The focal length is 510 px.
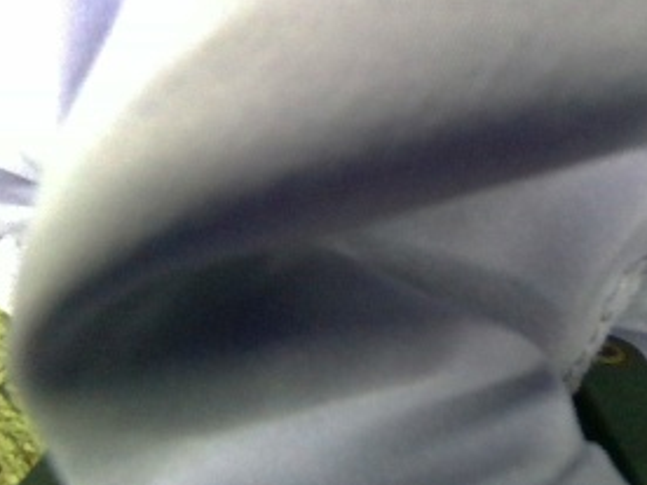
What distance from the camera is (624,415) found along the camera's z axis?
0.201 ft

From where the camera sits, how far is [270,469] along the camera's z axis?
6.0 centimetres

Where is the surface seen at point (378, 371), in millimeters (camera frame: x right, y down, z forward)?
(7, 16, 62)

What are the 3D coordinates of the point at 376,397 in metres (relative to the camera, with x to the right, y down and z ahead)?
(0.006, 0.019, 0.061)

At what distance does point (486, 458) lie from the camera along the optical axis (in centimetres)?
5.6

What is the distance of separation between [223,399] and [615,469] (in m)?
0.05

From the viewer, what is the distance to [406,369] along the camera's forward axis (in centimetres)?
6.2

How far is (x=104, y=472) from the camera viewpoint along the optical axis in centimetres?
6.4

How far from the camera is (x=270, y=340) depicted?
66 millimetres

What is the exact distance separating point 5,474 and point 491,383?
5.20 inches

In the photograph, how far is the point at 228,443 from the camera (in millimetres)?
63

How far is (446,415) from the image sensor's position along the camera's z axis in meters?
0.06

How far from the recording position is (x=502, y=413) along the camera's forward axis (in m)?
0.06

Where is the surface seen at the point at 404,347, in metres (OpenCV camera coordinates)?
(0.010, 0.013, 0.063)

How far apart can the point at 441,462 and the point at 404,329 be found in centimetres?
1.6
